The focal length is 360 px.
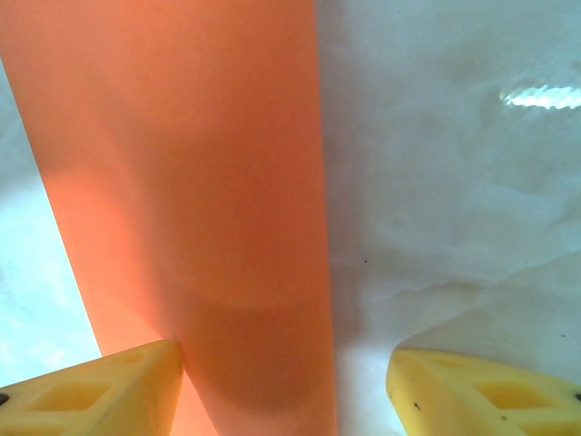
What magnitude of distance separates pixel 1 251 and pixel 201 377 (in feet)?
0.26

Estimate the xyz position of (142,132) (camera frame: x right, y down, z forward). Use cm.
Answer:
(-3.1, -1.9, 7.5)

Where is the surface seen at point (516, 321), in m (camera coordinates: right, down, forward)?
(0.047, 0.021, 0.073)

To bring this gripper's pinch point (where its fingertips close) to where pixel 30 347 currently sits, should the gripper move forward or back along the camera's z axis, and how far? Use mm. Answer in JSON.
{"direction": "forward", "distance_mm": 37}

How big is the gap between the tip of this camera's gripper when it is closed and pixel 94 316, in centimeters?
6.2

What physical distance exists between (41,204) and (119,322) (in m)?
0.04

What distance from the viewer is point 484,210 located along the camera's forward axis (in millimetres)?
67

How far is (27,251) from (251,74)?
3.73 inches

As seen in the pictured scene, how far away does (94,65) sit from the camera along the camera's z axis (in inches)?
2.88

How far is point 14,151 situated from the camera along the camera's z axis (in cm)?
9.6

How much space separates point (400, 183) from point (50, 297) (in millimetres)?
115

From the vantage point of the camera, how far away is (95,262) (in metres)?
0.10

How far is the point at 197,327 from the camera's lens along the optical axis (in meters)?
0.09

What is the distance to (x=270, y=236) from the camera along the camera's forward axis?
0.08 m

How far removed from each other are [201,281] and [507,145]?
68 mm

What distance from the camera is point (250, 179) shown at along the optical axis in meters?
0.07

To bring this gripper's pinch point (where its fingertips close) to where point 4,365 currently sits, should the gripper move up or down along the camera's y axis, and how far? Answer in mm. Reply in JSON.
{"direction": "down", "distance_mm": 22}

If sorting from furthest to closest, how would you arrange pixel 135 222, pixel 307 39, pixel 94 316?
pixel 94 316 → pixel 135 222 → pixel 307 39

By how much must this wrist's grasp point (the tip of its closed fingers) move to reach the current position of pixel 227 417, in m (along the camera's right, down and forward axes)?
(-0.018, 0.019, 0.005)

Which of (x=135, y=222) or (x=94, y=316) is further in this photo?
(x=94, y=316)

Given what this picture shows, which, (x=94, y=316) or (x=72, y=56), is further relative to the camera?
(x=94, y=316)

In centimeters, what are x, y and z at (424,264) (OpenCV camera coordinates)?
(2.8, 0.9, 7.5)

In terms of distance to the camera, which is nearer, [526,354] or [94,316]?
[526,354]

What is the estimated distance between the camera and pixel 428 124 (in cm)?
6.5

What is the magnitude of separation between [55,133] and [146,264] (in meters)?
0.04

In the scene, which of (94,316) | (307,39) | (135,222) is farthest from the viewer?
(94,316)

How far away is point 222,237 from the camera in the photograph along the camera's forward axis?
78mm
